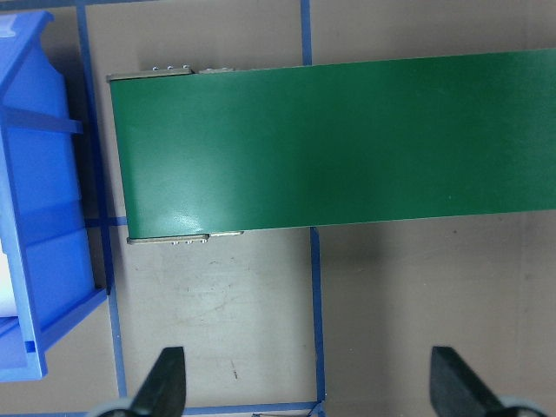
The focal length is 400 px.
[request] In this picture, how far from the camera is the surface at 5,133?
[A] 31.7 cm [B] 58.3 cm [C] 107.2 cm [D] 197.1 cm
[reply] A
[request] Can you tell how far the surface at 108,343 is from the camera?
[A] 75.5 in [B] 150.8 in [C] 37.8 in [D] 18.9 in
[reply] D
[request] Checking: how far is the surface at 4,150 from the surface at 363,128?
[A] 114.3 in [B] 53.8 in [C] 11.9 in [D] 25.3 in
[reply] C
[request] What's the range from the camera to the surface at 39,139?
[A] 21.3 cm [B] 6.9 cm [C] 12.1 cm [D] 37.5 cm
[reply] D
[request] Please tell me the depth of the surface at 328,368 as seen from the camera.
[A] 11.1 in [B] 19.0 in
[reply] B
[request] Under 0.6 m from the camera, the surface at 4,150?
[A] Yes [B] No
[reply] A
